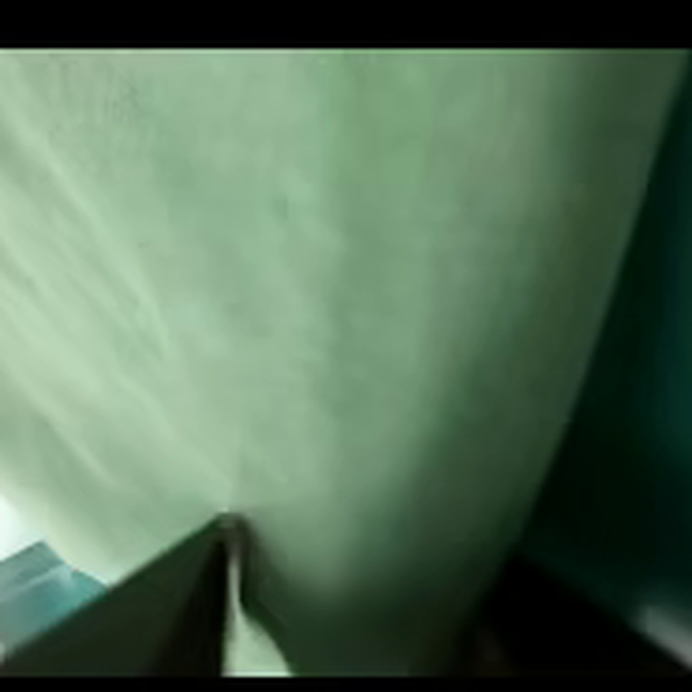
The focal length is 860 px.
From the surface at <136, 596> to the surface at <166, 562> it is 12 millimetres.
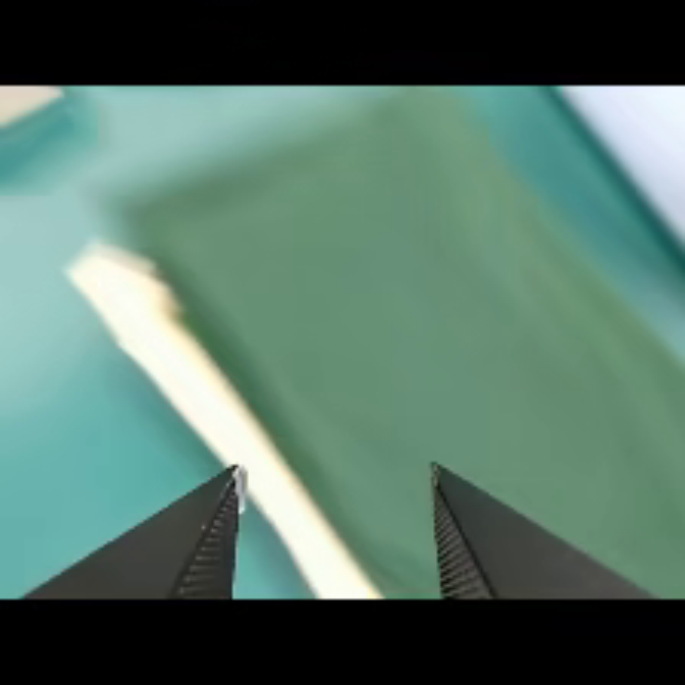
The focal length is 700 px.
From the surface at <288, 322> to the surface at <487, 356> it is 141 millimetres.
